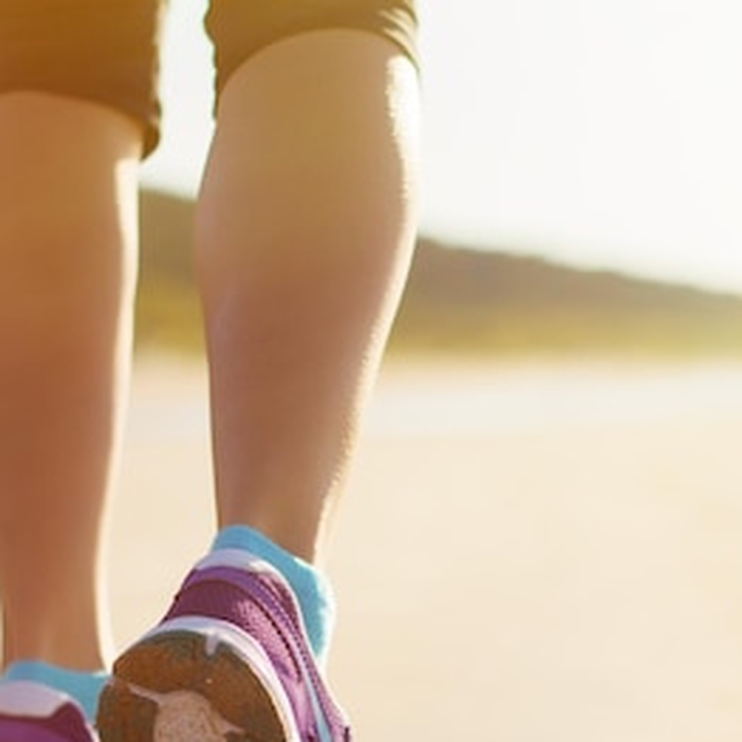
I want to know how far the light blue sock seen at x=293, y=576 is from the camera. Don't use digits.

one hundred thirty-five centimetres

